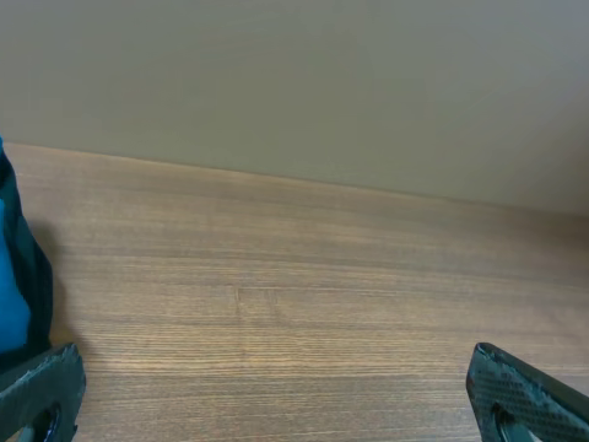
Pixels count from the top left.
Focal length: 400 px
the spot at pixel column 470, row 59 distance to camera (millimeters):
585
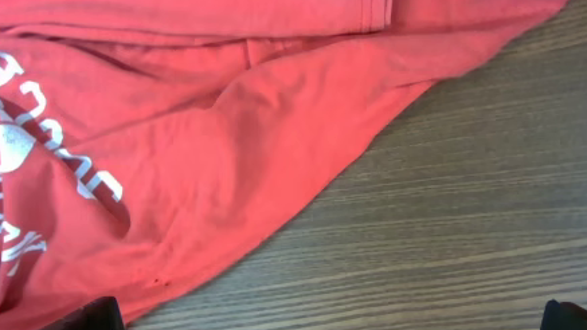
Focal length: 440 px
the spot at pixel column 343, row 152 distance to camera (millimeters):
290
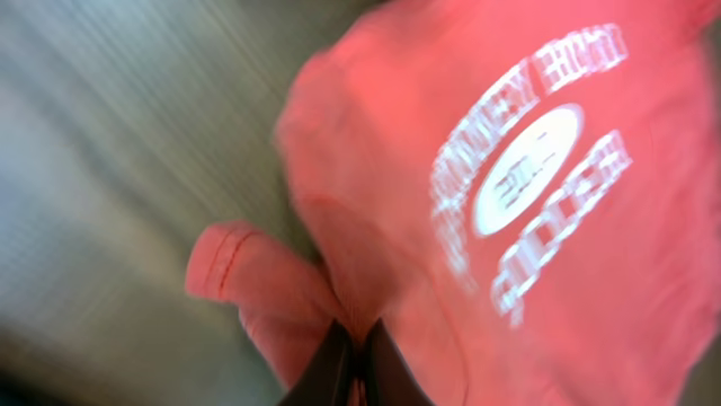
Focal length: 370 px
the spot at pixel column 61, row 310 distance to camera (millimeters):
207
